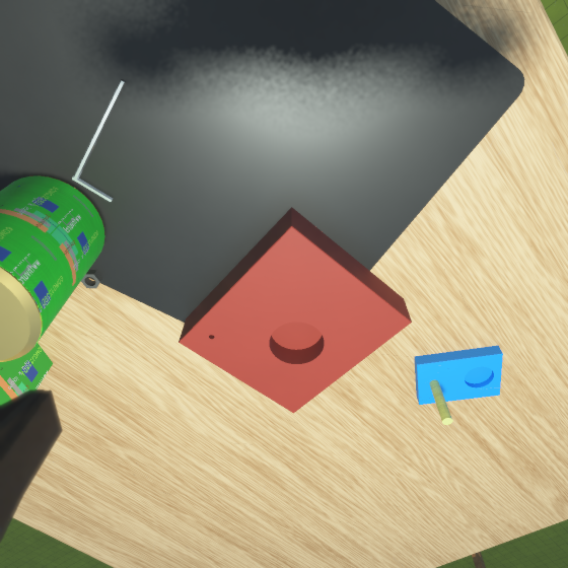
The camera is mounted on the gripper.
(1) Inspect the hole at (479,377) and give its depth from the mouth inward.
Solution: Approx. 0.5 cm.
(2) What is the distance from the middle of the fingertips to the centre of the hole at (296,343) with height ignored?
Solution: Approx. 16.2 cm.
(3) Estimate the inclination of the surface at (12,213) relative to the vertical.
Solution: Approx. 0 deg.
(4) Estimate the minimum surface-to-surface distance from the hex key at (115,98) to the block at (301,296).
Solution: Approx. 9.7 cm.
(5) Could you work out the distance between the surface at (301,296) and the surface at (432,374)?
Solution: Approx. 14.8 cm.
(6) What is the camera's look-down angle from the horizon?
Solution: Approx. 57 deg.
